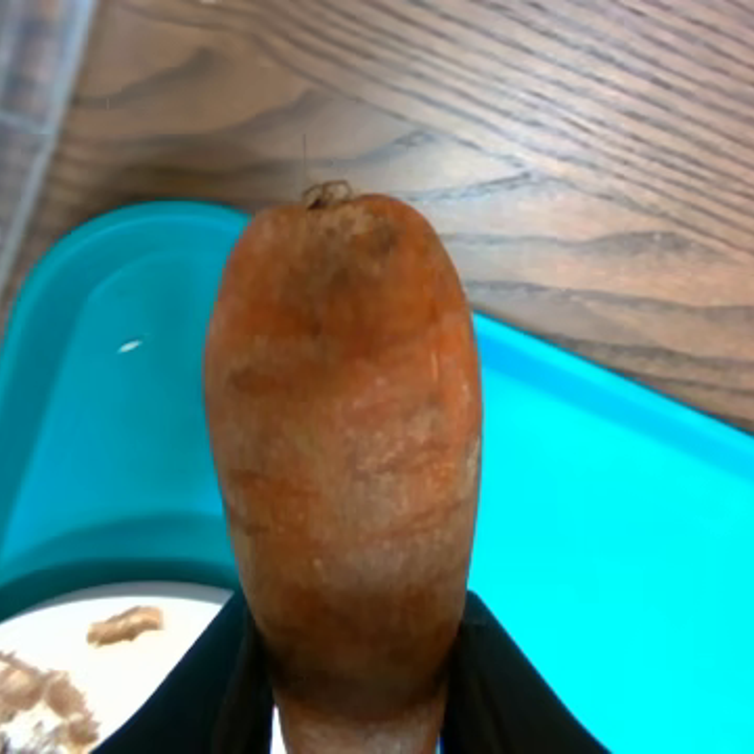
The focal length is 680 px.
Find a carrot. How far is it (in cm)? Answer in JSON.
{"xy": [340, 363], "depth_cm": 6.5}
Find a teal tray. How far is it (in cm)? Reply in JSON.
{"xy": [744, 610], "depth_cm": 24.4}
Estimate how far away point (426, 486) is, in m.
0.069
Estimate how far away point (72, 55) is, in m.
0.174
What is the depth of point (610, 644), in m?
0.245
